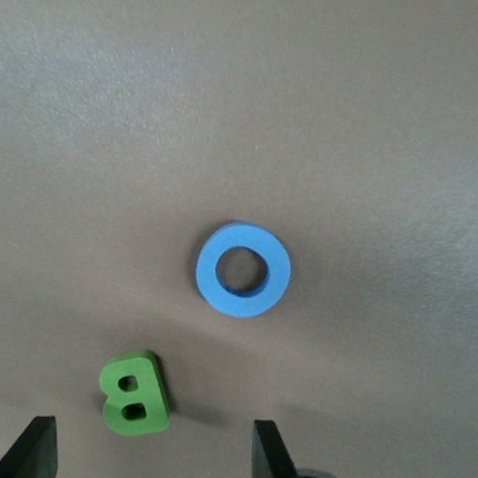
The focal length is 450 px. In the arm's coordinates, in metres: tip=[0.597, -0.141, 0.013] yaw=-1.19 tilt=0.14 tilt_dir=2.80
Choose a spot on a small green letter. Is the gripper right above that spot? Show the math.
Small green letter: at (136, 408)
Where the gripper would land: (158, 434)
Offset right in the image ≈ -0.009 m
Offset up in the image ≈ 0.007 m
Image right, in the arm's axes = (cos(yaw), sin(yaw)) = (cos(-1.19), sin(-1.19)) = (0.372, -0.928)
Image up, in the arm's axes = (-sin(yaw), cos(yaw)) = (0.928, 0.372)
Move = offset right × image right + offset up × image up = -0.009 × (0.372, -0.928) + 0.007 × (0.928, 0.372) = (0.003, 0.011) m
New position = tip + move = (0.597, -0.141) + (0.003, 0.011) = (0.600, -0.130) m
Length of the move = √(0.003² + 0.011²) = 0.011 m
Lined up (within 0.02 m)? 0.011 < 0.02, so yes
